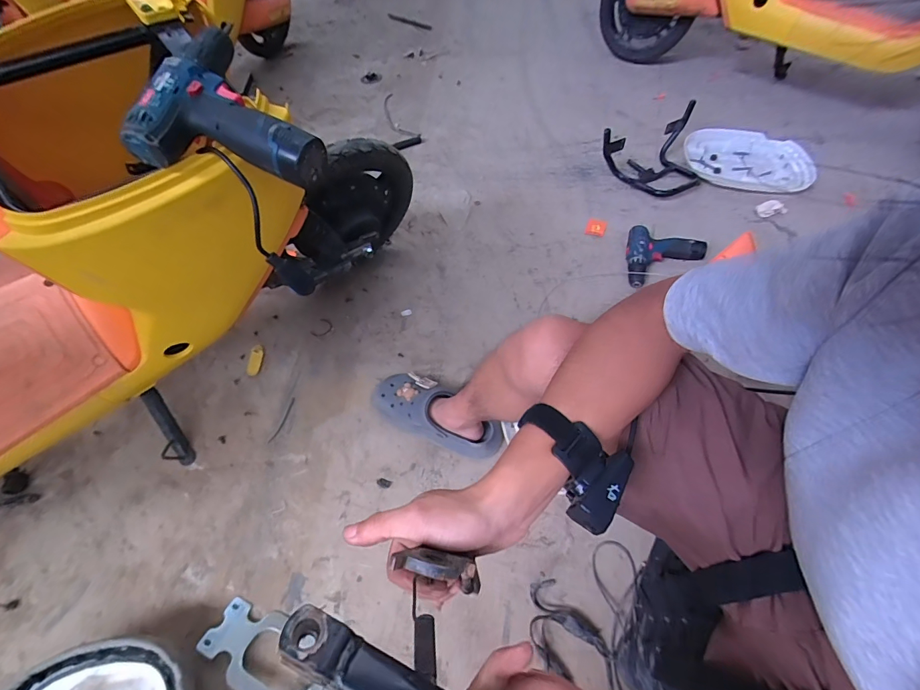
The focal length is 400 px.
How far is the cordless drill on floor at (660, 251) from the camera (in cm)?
105.2
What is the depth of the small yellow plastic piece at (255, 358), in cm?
91.8
